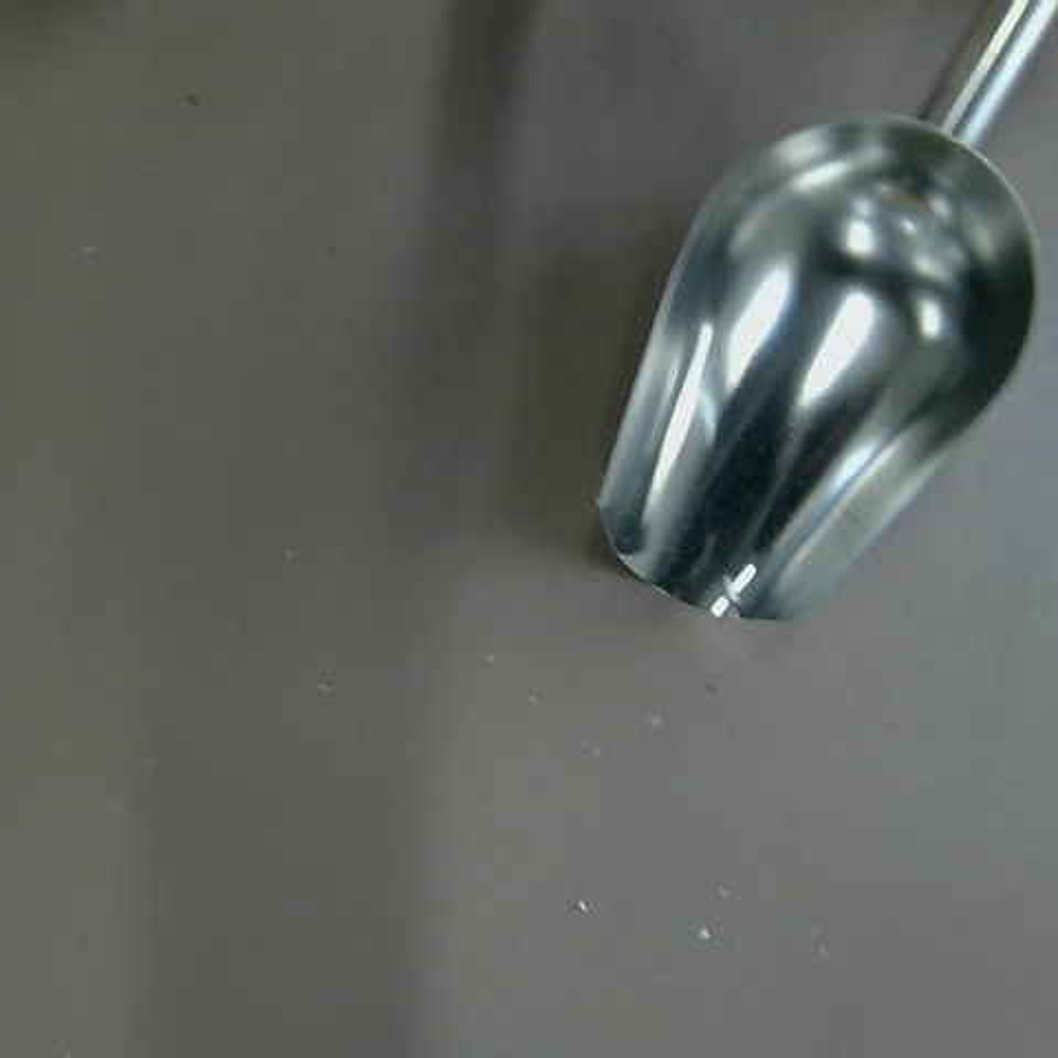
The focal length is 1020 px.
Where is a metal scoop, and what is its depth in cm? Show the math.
Location: (825, 386)
Endpoints: (725, 616), (938, 84)
Apparent size = √((938 − 725)² + (616 − 84)²) = 573 px
Actual size ≈ 18.2 cm
Distance from the camera = focal length × actual size ÷ apparent size = 1020 × 18.2 ÷ 573 = 32.4 cm
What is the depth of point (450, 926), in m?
0.324
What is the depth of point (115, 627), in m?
0.326
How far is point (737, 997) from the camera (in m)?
0.323
